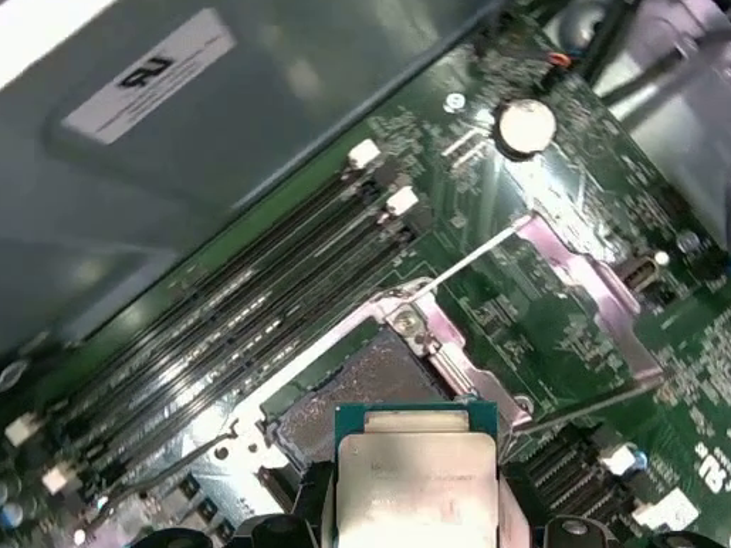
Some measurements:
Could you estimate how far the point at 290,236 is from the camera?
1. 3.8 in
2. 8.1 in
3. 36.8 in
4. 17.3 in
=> 2
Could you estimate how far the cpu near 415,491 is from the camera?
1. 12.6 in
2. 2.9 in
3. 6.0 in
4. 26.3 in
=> 3
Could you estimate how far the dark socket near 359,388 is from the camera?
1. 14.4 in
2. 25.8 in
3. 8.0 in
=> 3
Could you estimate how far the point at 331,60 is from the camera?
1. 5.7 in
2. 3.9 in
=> 1
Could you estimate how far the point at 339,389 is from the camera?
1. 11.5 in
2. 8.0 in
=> 2
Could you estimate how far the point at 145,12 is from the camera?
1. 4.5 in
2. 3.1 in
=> 2
